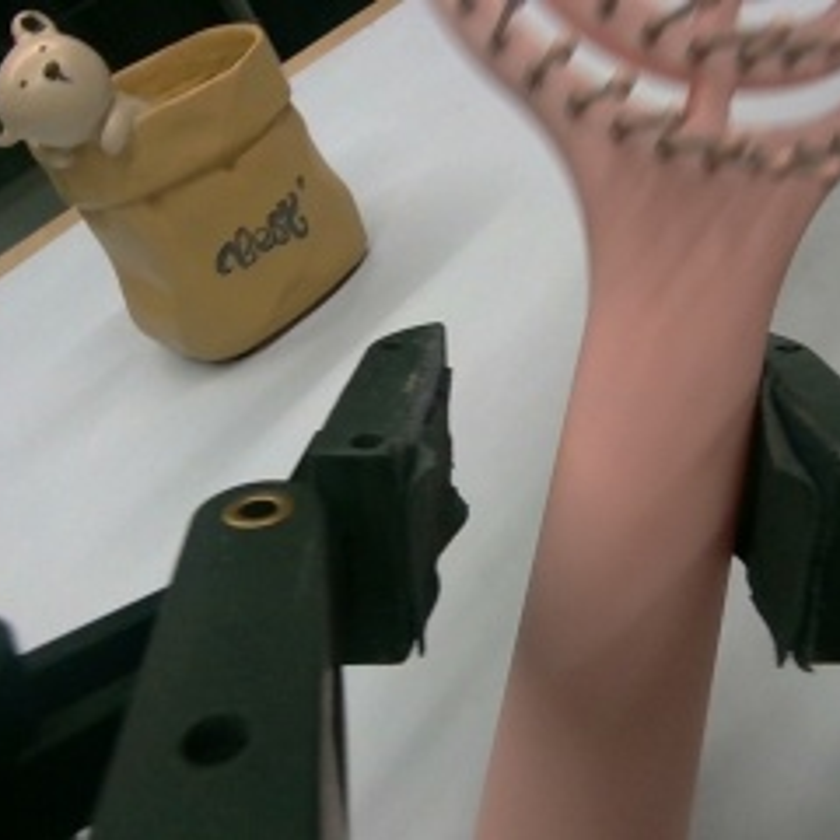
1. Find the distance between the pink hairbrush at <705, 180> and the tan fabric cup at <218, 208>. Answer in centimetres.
18.1 centimetres
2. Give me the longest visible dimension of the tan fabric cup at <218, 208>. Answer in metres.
0.100 metres
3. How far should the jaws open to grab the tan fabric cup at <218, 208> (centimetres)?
7.1 centimetres
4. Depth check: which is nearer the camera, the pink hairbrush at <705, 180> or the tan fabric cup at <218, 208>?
the pink hairbrush
